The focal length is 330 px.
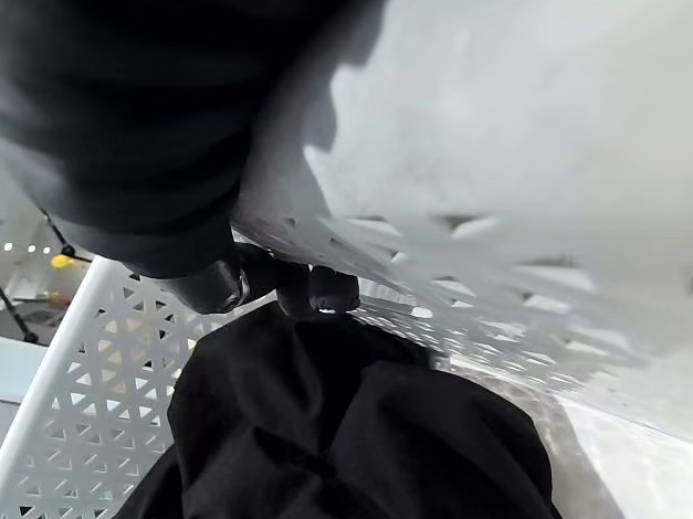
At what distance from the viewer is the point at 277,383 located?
138mm

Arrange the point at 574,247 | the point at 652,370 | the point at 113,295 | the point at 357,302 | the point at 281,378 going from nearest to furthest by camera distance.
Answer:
the point at 574,247 → the point at 652,370 → the point at 357,302 → the point at 281,378 → the point at 113,295

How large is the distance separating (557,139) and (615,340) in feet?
0.17

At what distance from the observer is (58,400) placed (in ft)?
0.52

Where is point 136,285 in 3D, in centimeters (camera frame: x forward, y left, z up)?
(18.0, 11.6, -1.4)

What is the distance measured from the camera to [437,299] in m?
0.09

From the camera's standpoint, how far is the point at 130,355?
0.18 metres

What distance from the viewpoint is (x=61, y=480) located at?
16.0 cm

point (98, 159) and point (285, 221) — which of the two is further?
point (285, 221)

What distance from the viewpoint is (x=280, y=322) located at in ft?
0.52

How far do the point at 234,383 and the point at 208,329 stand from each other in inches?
2.82

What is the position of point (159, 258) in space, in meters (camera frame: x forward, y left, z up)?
(0.068, 0.039, 0.000)

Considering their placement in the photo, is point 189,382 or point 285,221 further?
point 189,382

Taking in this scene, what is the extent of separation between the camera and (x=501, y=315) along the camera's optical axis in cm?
7.7

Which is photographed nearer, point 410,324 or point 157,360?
point 410,324

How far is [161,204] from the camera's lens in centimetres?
5.7

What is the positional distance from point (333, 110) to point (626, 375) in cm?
9.1

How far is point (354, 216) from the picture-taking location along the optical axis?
62mm

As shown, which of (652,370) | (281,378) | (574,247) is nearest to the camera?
(574,247)

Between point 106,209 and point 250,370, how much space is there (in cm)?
10.6

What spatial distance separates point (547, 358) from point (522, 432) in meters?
0.06

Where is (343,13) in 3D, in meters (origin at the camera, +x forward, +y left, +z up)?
(0.035, 0.000, 0.025)

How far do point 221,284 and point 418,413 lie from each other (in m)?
0.09
